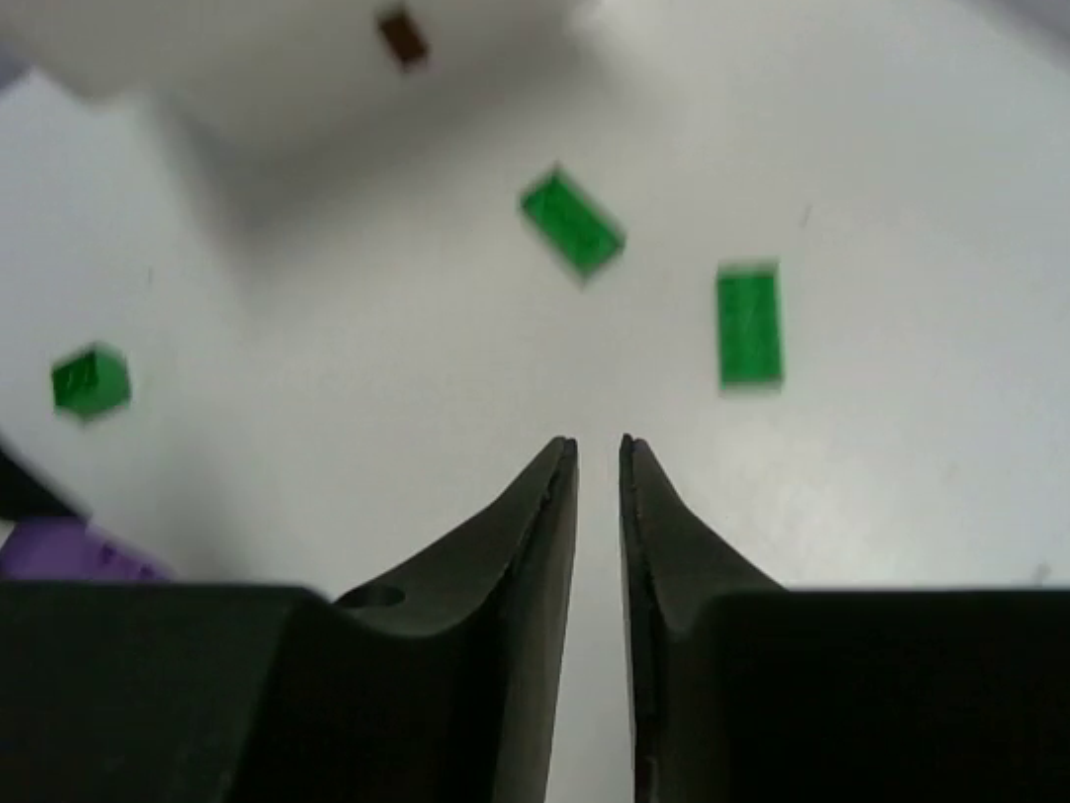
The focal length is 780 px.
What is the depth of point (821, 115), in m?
0.44
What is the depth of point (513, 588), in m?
0.08
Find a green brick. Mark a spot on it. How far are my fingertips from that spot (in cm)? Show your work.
Where the fingertips would meet: pixel (598, 456), depth ≈ 14.9 cm
Green brick: pixel (562, 210), depth ≈ 43.7 cm
Forward = object depth - fingertip depth = 43.7 - 14.9 = 28.8 cm
Right of the fingertips ≈ -3.3 cm
Down from the fingertips ≈ -10.6 cm
Straight-line distance = sqrt(forward^2 + right^2 + down^2) = sqrt(28.8^2 + (-3.3)^2 + (-10.6)^2) = 30.9 cm
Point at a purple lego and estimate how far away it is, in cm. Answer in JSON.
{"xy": [58, 546], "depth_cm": 26.7}
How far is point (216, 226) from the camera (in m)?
0.50
